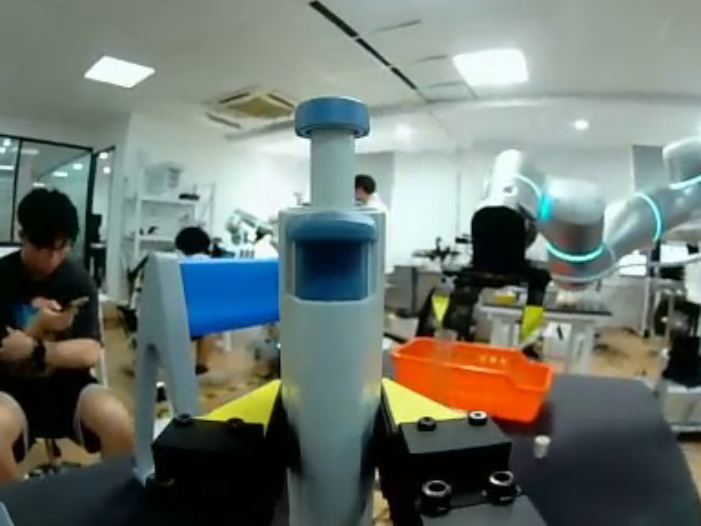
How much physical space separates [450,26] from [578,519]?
2.94 meters

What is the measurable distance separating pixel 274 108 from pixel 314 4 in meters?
2.19

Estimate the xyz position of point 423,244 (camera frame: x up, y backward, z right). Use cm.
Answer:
(26.0, -563.3, 107.3)

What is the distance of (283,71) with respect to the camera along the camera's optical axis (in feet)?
10.84

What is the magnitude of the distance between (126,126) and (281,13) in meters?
3.09

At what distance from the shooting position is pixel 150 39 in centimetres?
247.7

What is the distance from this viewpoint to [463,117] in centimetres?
414.9

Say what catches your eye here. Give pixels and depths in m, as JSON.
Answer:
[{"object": "pipette", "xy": [330, 330], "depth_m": 0.079}]

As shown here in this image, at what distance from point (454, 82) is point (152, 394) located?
150.91 inches

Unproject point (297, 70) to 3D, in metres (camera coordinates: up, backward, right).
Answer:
(1.799, -3.271, -0.478)

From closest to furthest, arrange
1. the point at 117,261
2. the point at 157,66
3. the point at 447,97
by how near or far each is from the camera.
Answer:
the point at 157,66 → the point at 447,97 → the point at 117,261

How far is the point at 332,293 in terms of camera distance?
7.9 cm

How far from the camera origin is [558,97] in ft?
10.76

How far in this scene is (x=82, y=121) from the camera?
426.4 cm

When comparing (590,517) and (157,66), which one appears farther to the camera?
(157,66)

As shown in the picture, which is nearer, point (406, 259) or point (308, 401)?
point (308, 401)

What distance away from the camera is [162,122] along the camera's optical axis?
4519mm

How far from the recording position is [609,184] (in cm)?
434.0
